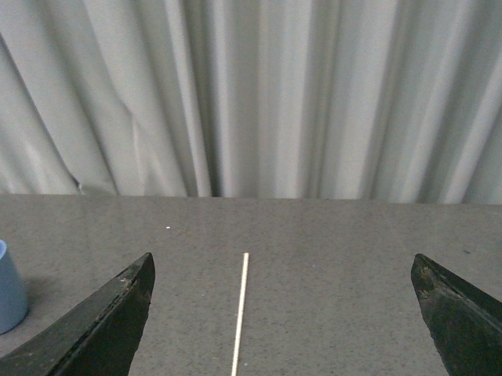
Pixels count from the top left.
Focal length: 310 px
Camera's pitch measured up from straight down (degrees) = 60 deg
